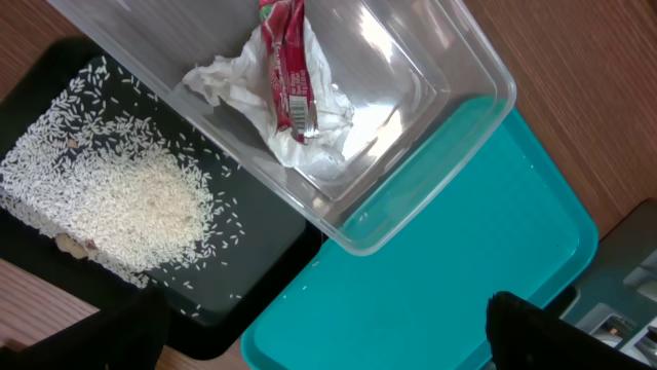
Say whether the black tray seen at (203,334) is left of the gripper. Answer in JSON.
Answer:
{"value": true}
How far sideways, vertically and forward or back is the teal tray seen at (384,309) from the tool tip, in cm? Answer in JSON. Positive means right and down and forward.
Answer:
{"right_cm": 6.7, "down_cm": 24.6, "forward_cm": 23.2}
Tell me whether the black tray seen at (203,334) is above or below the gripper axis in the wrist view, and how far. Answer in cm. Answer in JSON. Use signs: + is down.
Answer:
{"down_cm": 23.0}
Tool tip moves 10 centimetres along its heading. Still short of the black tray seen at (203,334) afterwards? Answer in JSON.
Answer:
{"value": true}
